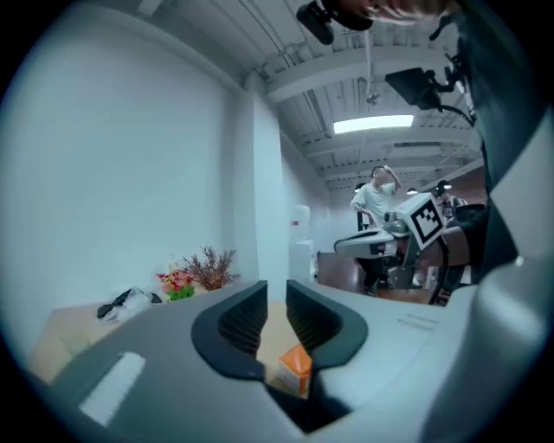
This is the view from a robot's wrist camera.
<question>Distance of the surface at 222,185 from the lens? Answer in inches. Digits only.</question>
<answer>41.1</answer>
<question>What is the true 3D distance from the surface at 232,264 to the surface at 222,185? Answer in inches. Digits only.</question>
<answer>27.7</answer>
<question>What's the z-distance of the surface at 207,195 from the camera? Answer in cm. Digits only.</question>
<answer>91.4</answer>
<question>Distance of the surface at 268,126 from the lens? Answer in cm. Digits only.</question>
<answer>126.3</answer>
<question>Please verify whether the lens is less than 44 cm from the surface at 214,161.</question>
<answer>No</answer>
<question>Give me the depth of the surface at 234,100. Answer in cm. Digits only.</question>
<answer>108.7</answer>
